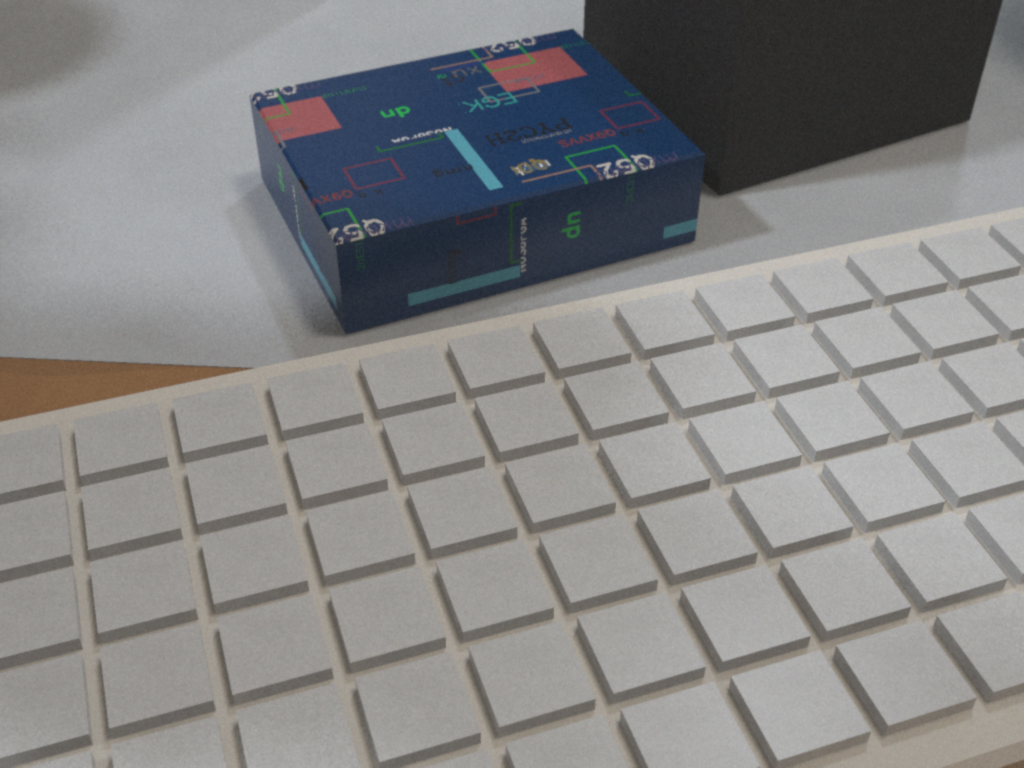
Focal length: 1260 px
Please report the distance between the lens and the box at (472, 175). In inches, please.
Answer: 11.6 in
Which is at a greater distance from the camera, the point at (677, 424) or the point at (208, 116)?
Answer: the point at (208, 116)
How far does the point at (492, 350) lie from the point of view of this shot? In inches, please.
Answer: 10.3 in
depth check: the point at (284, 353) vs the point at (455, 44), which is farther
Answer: the point at (455, 44)
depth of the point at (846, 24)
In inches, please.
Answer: 12.5 in
